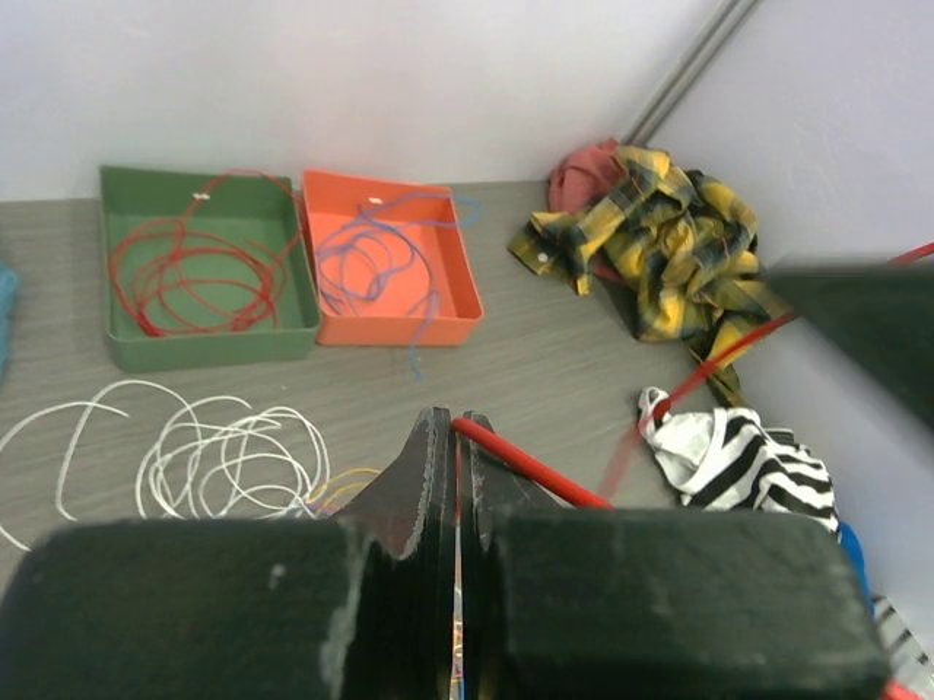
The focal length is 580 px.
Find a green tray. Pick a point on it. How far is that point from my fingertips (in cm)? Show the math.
Where the fingertips would meet: pixel (455, 423), depth ≈ 14.9 cm
Green tray: pixel (206, 347), depth ≈ 52.0 cm
Forward = object depth − fingertip depth = 52.0 − 14.9 = 37.1 cm
Right of the fingertips ≈ -23.5 cm
Down from the fingertips ≈ -2.3 cm
Total distance = √(forward² + right² + down²) = √(37.1² + (-23.5)² + (-2.3)²) = 44.0 cm
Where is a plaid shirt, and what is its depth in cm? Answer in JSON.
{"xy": [655, 248], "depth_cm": 75.9}
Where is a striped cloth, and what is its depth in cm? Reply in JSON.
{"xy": [736, 452], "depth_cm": 66.4}
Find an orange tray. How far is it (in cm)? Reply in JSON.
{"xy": [402, 325], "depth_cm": 60.9}
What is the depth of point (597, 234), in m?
0.729
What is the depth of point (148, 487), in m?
0.477
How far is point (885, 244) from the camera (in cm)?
66.8
